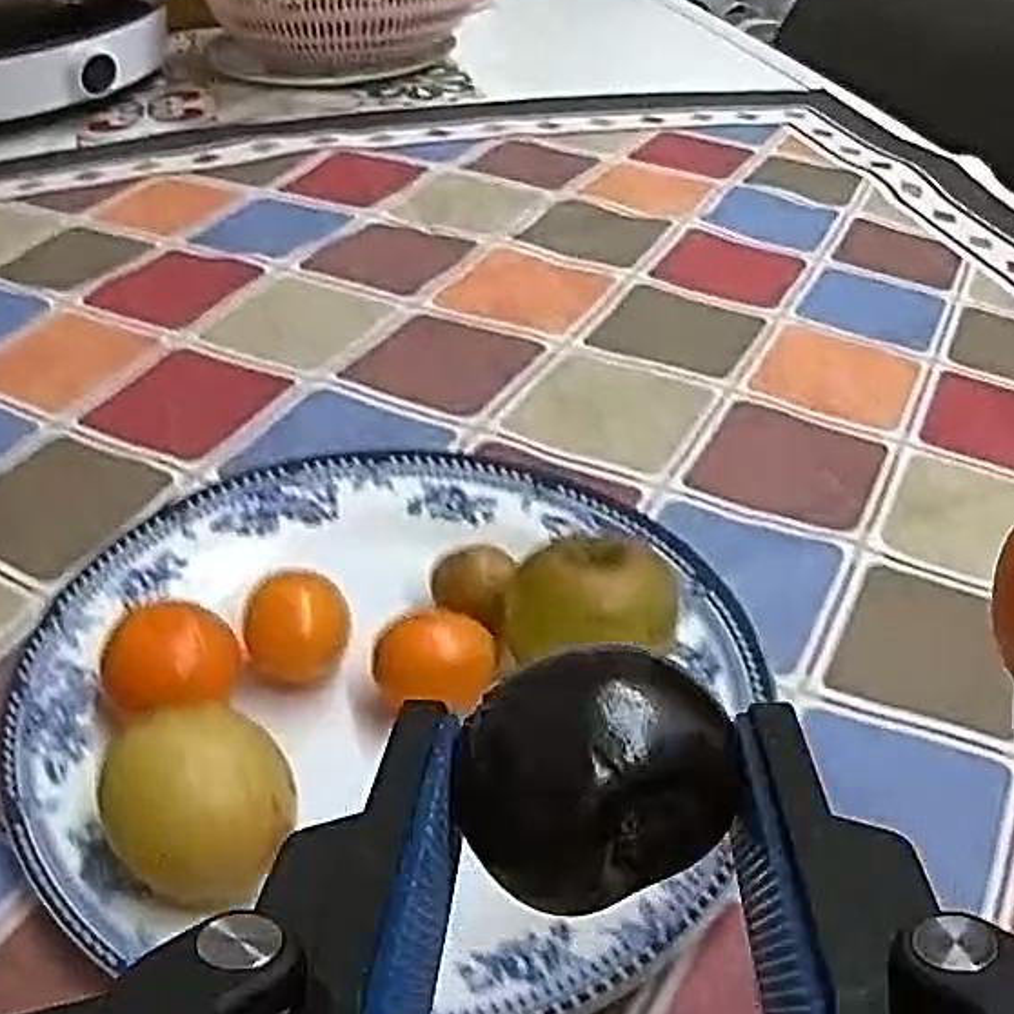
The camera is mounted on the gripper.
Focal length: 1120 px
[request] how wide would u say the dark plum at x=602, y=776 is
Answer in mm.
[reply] 29
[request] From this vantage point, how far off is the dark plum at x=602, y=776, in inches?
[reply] 4.1
